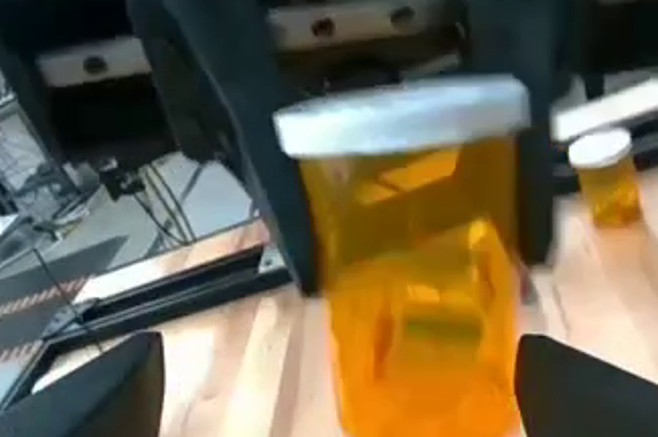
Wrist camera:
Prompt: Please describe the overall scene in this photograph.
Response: A translucent orange bottle with a white lid is seen close to the camera, above a light wooden work surface, with dark gripper parts at the lower edges. A second, similar bottle stands farther back on the right. Black structures and metal framing fill the background, and cables and a floor are visible on the left.

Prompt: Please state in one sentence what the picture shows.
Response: The picture shows a close view of an orange bottle with a white lid at a wooden workbench, with a similar bottle and dark equipment behind it.

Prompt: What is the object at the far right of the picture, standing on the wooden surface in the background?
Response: An orange bottle with a white lid

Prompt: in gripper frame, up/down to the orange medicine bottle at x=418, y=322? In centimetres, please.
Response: Up by 0.3 centimeters

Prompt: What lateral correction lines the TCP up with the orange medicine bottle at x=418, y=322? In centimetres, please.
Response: Right by 1.4 centimeters

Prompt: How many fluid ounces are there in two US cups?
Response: 16 US fluid ounces

